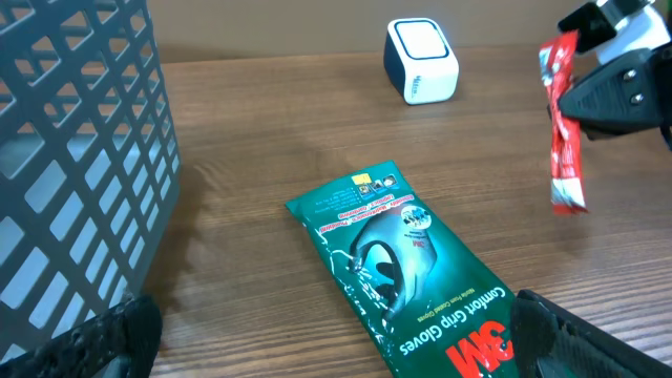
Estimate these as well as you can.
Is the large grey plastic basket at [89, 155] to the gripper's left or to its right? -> Left.
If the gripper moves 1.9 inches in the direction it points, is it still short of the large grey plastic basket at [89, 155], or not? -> Yes.
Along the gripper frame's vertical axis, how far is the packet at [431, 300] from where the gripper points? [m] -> Down 0.138 metres.
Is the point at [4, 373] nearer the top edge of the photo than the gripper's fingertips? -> No.
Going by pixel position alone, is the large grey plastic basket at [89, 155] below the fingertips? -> No.
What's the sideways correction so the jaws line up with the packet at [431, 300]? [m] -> Right 0.079 metres.
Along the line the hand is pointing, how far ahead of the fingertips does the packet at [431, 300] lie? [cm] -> 14.5 centimetres.
